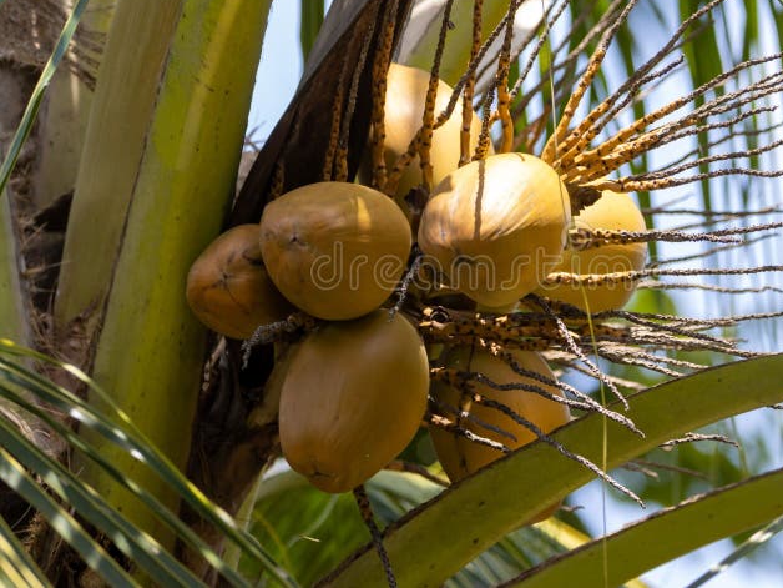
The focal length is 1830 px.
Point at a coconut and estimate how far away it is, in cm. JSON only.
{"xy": [352, 398], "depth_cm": 214.9}
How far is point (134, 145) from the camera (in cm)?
243.3
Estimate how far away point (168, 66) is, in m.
2.394
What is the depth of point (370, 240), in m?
2.135
